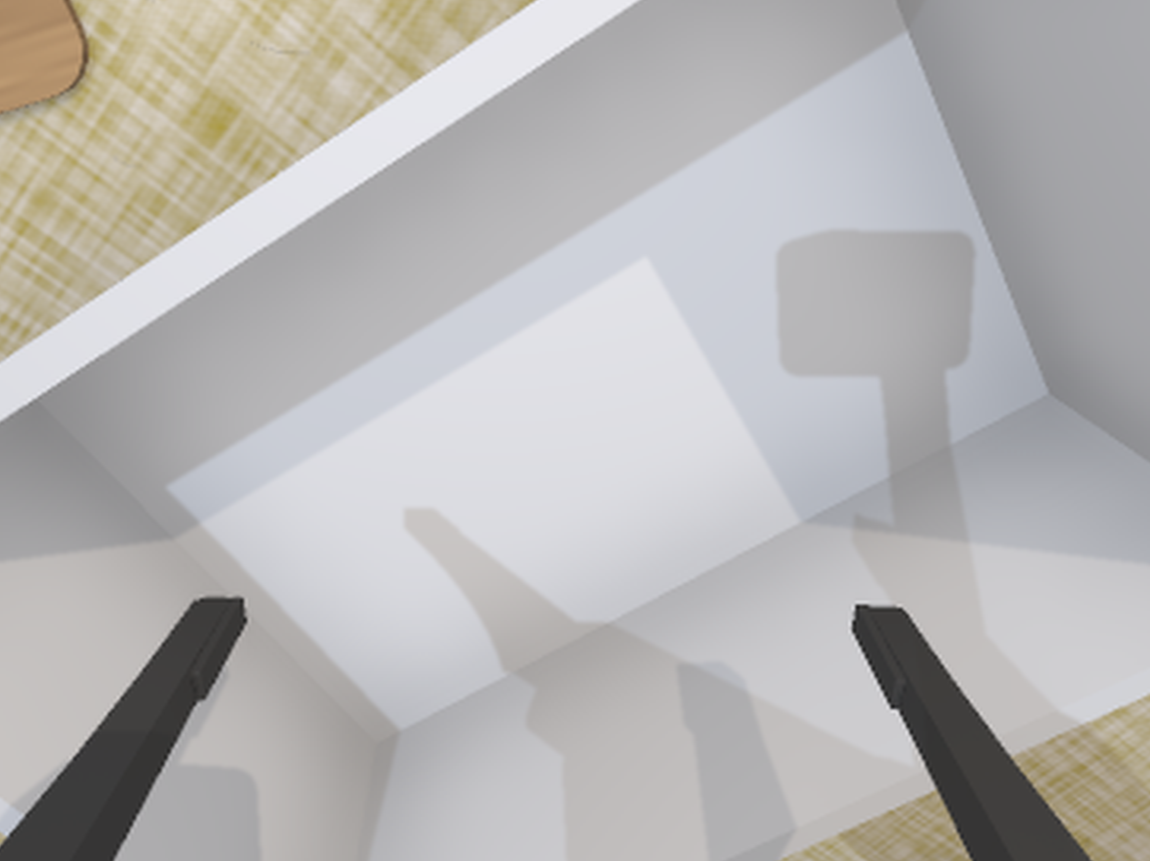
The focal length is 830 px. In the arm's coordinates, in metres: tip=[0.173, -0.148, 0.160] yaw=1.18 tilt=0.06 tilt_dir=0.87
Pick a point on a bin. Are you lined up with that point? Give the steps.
Bin: pixel (647, 406)
Spot straight below the gripper: (536, 431)
Gap right in the picture ≈ 0.028 m
Gap up in the picture ≈ 0.007 m
Picture right, in the arm's axes = (cos(yaw), sin(yaw)) = (cos(1.18), sin(1.18)) = (0.381, 0.925)
Picture up, in the arm's axes = (-sin(yaw), cos(yaw)) = (-0.925, 0.381)
Move = gap right * picture right + gap up * picture up = 0.028 * (0.381, 0.925) + 0.007 * (-0.925, 0.381) = (0.004, 0.029) m
Target = tip + move = (0.173, -0.148) + (0.004, 0.029) = (0.177, -0.119) m
Distance to move = sqrt(0.004^2 + 0.029^2) = 0.029 m
Lined up (within 0.02 m)? 0.029 >= 0.02, so no
